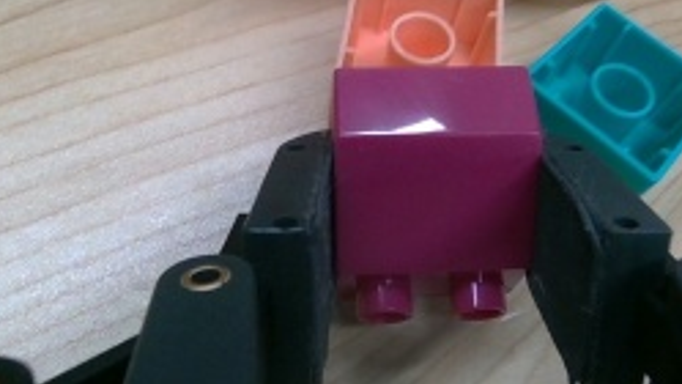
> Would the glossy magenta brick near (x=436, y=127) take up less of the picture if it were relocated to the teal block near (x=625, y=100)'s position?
yes
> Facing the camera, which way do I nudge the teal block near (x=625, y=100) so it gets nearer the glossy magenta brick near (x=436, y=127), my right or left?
right
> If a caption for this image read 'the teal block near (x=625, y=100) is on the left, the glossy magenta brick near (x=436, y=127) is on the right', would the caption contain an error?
yes
